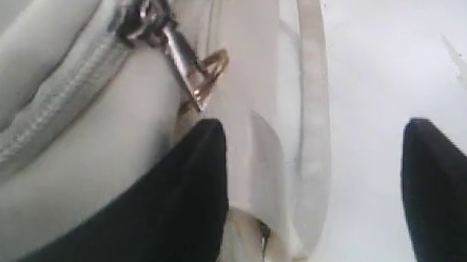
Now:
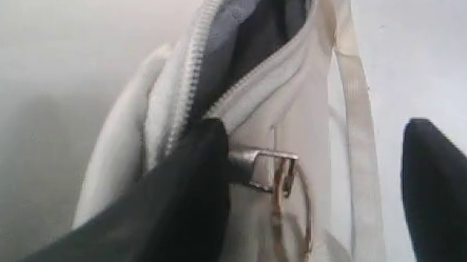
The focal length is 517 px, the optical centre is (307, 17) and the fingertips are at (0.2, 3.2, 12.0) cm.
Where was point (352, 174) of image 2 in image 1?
[303, 81]
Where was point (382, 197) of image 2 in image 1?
[330, 98]
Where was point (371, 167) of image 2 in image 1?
[322, 74]
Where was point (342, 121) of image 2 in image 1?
[295, 35]
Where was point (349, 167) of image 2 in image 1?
[300, 75]
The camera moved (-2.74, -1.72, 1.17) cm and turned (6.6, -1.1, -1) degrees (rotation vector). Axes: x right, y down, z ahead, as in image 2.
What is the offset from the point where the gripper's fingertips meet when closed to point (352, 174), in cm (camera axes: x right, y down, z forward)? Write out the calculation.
Same point in image 1: (303, 81)
Lens distortion: small
Corrected for the turn = (303, 81) rotated by (-6.6, 1.1, 1) degrees = (311, 143)
Parallax in x = 311 − 352 = -41 px
Pixels from centre = 311 − 307 = 4 px
Depth = (focal length × move right − pixels from centre × move ahead) ÷ parallax = (517 × (-2.74) − 4 × 1.17) ÷ (-41) = (-1416.58 − 4.68) ÷ (-41) = -1421.26 ÷ (-41) = 34.7 cm
Right of the camera = (x − centre x) × depth ÷ focal length = (352 − 307) × 34.7 ÷ 517 = 3.0 cm
Down from the camera = (y − centre y) × depth ÷ focal length = (174 − 17) × 34.7 ÷ 517 = 10.5 cm
From the fingertips = (right, down, depth) − fingertips = (3.0, 10.5, 34.7) − (0.2, 3.2, 12.0) = (2.8, 7.3, 22.7) cm
If I closed now, would that point be between the fingertips? no
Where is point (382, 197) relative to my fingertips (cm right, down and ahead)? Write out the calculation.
Same point in image 1: (330, 98)
Lens distortion: small
Corrected for the turn = (330, 98) rotated by (-6.6, 1.1, 1) degrees = (339, 161)
Parallax in x = 339 − 382 = -43 px
Pixels from centre = 339 − 307 = 32 px
Depth = (focal length × move right − pixels from centre × move ahead) ÷ parallax = (517 × (-2.74) − 32 × 1.17) ÷ (-43) = (-1416.58 − 37.44) ÷ (-43) = -1454.02 ÷ (-43) = 33.8 cm
Right of the camera = (x − centre x) × depth ÷ focal length = (382 − 307) × 33.8 ÷ 517 = 4.9 cm
Down from the camera = (y − centre y) × depth ÷ focal length = (197 − 17) × 33.8 ÷ 517 = 11.8 cm
From the fingertips = (right, down, depth) − fingertips = (4.9, 11.8, 33.8) − (0.2, 3.2, 12.0) = (4.7, 8.6, 21.8) cm
If I closed now, would that point be between the fingertips? no
